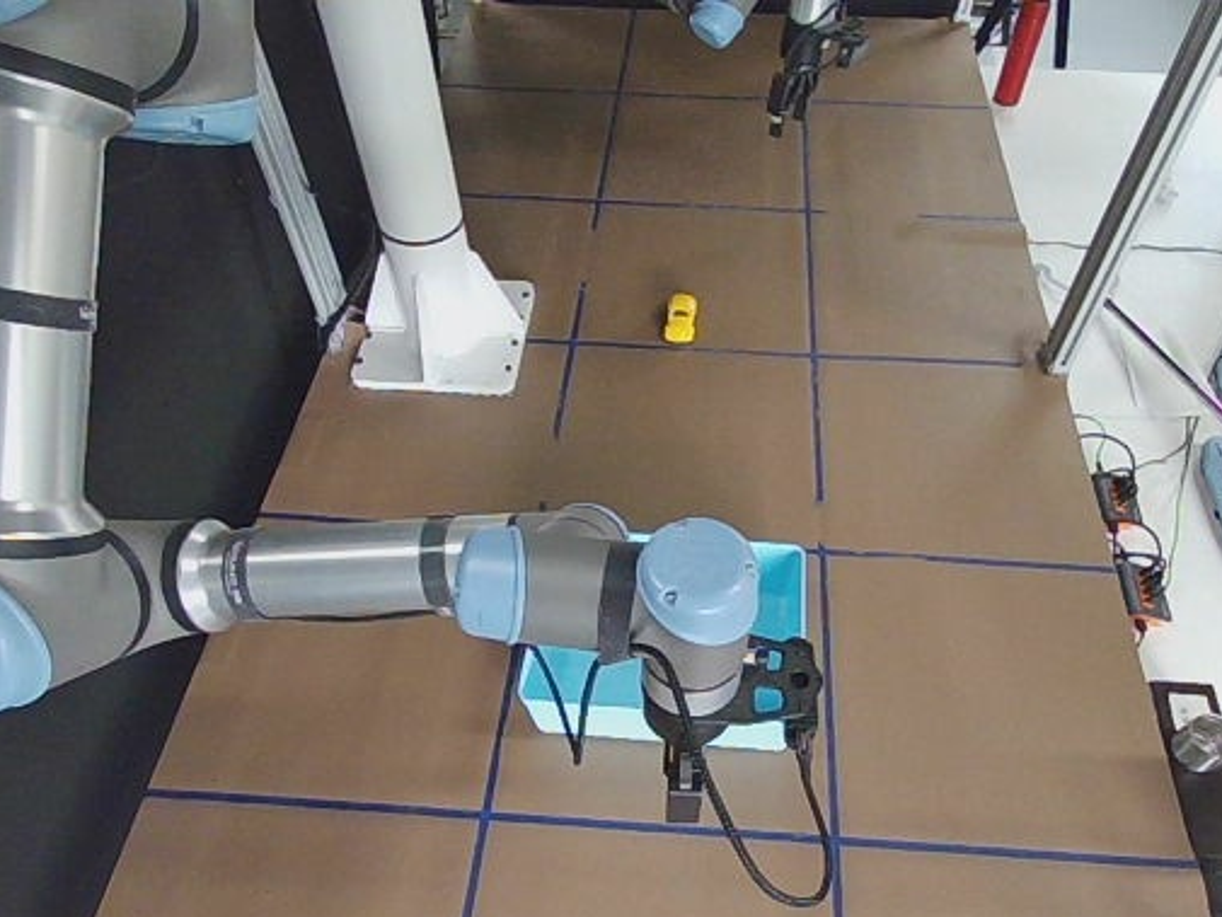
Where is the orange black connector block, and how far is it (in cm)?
(1143, 579), 128.6 cm
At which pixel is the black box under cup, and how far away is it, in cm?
(1218, 816), 106.0 cm
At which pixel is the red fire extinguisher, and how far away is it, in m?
(1027, 35), 2.003 m
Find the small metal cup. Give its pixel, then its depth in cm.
(1206, 741), 108.8 cm
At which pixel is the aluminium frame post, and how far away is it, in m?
(1140, 192), 1.174 m
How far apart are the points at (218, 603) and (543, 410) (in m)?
0.743
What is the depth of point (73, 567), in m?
0.606
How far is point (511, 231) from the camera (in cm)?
164.9
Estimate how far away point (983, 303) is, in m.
1.549
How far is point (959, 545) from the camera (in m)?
1.246
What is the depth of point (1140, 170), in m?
1.167
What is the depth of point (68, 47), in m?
0.523
